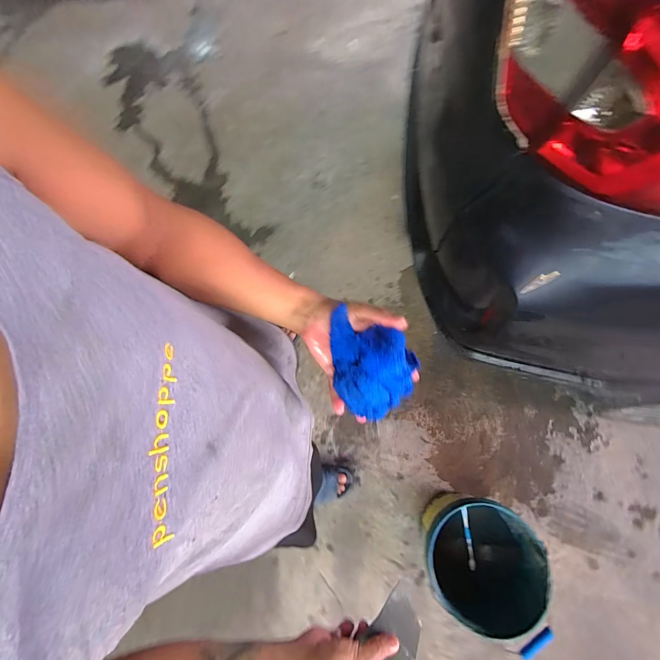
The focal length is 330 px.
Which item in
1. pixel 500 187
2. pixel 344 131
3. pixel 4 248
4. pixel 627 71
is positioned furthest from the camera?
pixel 344 131

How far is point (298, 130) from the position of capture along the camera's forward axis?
1.843 metres

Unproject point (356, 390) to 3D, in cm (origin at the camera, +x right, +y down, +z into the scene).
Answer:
(3.6, 8.1, 44.9)

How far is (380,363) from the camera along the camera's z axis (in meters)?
0.401

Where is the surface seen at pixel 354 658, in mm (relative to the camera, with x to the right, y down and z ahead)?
(31, 420, 424)

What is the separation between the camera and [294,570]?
119.3 cm

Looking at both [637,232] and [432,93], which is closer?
[637,232]

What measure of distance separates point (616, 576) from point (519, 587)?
0.510m

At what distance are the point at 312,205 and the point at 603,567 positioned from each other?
186.1 cm

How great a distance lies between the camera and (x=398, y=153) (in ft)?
5.561

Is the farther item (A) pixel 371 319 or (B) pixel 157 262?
(A) pixel 371 319

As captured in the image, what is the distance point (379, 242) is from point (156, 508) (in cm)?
146.5

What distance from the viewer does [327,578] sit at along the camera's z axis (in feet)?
3.816

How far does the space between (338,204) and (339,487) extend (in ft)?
4.208

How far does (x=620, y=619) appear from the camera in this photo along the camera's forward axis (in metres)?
1.076

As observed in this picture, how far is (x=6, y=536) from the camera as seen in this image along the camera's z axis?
0.518 ft

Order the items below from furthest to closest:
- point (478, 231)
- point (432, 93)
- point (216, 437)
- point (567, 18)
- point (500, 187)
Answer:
point (432, 93)
point (478, 231)
point (500, 187)
point (567, 18)
point (216, 437)

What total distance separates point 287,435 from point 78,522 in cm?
26.8

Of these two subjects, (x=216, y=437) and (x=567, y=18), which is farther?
(x=567, y=18)

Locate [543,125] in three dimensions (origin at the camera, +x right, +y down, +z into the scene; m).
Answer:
(0.288, -0.277, 0.449)

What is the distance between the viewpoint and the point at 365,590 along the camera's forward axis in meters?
1.125

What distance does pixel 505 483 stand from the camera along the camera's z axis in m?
1.240

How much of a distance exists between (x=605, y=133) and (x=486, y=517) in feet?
3.694
